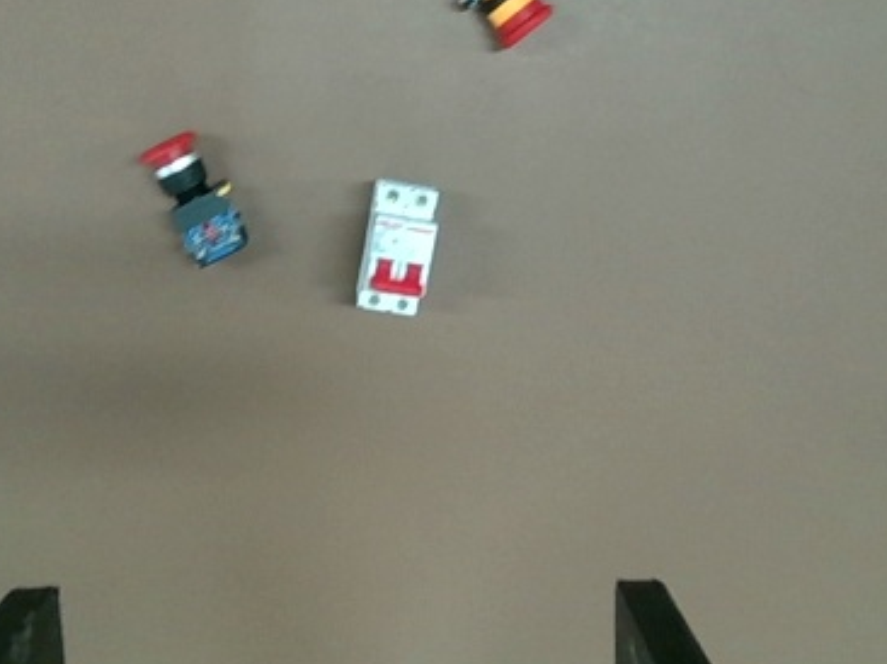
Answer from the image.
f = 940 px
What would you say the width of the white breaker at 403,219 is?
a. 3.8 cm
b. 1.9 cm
a. 3.8 cm
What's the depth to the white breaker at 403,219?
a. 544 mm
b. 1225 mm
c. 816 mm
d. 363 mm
a. 544 mm
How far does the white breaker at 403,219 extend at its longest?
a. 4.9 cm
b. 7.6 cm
b. 7.6 cm
